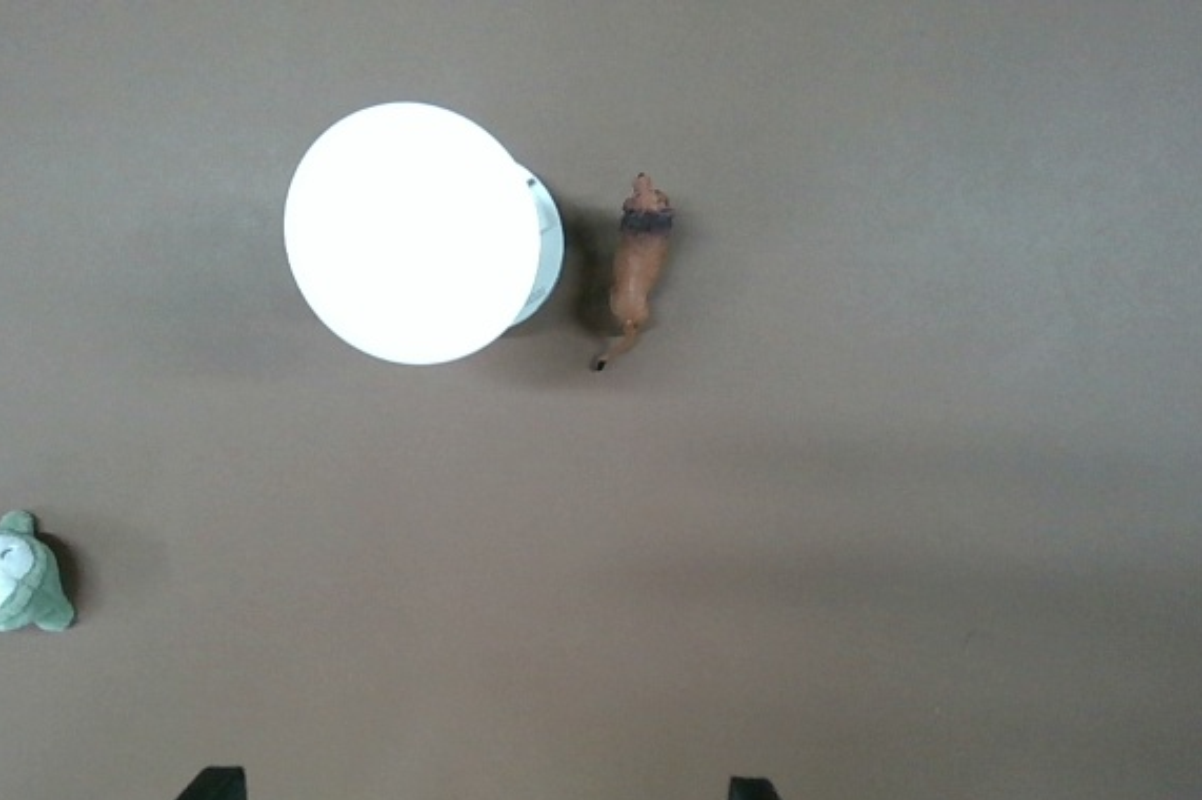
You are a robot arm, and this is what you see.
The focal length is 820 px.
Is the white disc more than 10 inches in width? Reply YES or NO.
NO.
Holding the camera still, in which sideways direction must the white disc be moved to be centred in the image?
Right.
